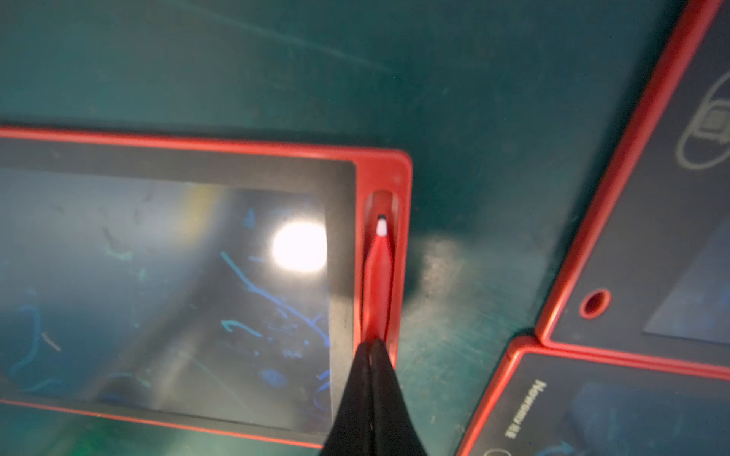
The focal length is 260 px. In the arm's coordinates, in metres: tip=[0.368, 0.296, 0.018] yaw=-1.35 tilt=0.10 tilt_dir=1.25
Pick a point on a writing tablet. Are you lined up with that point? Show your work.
Writing tablet: at (640, 298)
Going straight down, the gripper lands at: (379, 344)
Gap right in the picture ≈ 0.083 m
Gap up in the picture ≈ 0.029 m
Picture right, in the arm's axes = (cos(yaw), sin(yaw)) = (cos(-1.35), sin(-1.35)) = (0.219, -0.976)
Picture up, in the arm's axes = (-sin(yaw), cos(yaw)) = (0.976, 0.219)
Move = gap right × picture right + gap up × picture up = 0.083 × (0.219, -0.976) + 0.029 × (0.976, 0.219) = (0.046, -0.075) m
New position = tip + move = (0.368, 0.296) + (0.046, -0.075) = (0.414, 0.221) m
Distance to move = √(0.046² + (-0.075)²) = 0.088 m
Lined up (within 0.02 m)? 0.088 ≥ 0.02, so no
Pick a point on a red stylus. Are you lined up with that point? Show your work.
Red stylus: at (378, 262)
Going straight down, the gripper lands at: (379, 344)
Gap right in the picture ≈ -0.001 m
Gap up in the picture ≈ 0.040 m
Picture right, in the arm's axes = (cos(yaw), sin(yaw)) = (cos(-1.35), sin(-1.35)) = (0.219, -0.976)
Picture up, in the arm's axes = (-sin(yaw), cos(yaw)) = (0.976, 0.219)
Move = gap right × picture right + gap up × picture up = -0.001 × (0.219, -0.976) + 0.040 × (0.976, 0.219) = (0.039, 0.010) m
New position = tip + move = (0.368, 0.296) + (0.039, 0.010) = (0.407, 0.306) m
Distance to move = √(0.039² + 0.010²) = 0.040 m
Lined up (within 0.02 m)? 0.040 ≥ 0.02, so no
